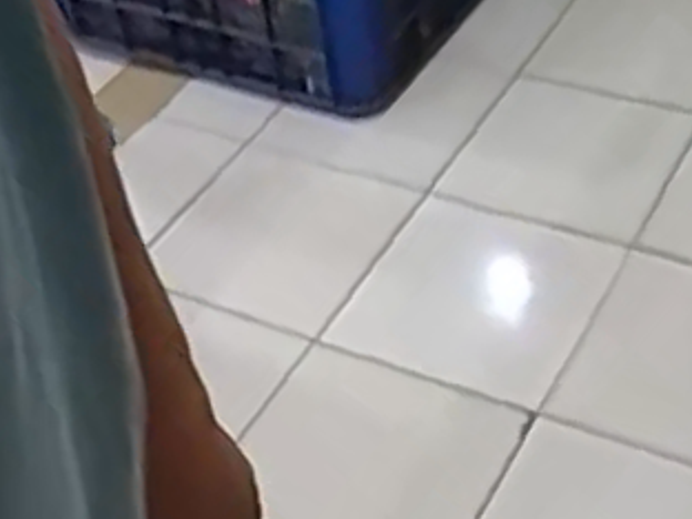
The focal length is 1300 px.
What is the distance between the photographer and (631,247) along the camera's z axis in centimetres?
163.1

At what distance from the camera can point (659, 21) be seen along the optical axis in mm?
2038

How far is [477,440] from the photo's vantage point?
1486mm

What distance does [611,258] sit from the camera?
1.630 meters

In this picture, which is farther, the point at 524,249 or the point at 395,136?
the point at 395,136

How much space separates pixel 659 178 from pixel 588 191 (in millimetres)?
104

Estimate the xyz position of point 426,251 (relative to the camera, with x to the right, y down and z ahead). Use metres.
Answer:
(0.106, -0.010, 1.697)

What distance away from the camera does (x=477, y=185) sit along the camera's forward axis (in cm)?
176.3

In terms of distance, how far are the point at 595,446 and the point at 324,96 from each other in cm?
66.7

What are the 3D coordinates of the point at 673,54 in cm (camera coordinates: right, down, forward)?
(50.2, -31.5, 196.7)

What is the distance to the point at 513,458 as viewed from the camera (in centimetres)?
145.2

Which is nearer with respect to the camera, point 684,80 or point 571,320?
point 571,320

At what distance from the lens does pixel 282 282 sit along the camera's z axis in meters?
1.678

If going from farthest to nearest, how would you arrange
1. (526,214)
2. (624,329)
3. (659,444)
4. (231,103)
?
(231,103)
(526,214)
(624,329)
(659,444)

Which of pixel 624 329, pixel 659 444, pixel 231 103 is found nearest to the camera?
pixel 659 444

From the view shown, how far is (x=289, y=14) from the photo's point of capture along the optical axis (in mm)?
1787

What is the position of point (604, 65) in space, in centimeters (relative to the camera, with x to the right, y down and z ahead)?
(39.3, -29.6, 195.8)

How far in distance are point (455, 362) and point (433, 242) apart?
21.4 cm

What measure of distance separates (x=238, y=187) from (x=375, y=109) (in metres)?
0.221

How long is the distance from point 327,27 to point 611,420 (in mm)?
660

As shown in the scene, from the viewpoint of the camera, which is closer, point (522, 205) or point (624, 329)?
point (624, 329)

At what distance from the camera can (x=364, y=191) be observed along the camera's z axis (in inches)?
69.90

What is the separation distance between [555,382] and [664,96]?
23.09 inches
